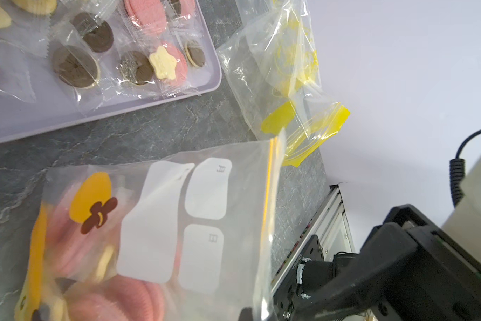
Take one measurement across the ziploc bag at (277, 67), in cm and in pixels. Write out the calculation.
True span ≈ 13.2 cm
Opposite edges: (230, 86), (316, 53)
Span in the image = sqrt((316 - 230)^2 + (86 - 53)^2) = 92 px
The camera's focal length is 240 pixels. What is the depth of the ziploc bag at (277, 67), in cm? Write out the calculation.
Distance = focal length * true span / span in the image = 240 * 13.2 / 92 = 34.4 cm
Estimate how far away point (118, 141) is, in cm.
23.0
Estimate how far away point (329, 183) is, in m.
0.679
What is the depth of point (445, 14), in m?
0.450
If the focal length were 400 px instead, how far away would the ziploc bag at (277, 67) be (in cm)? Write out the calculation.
Distance = focal length * true span / span in the image = 400 * 13.2 / 92 = 57.4 cm
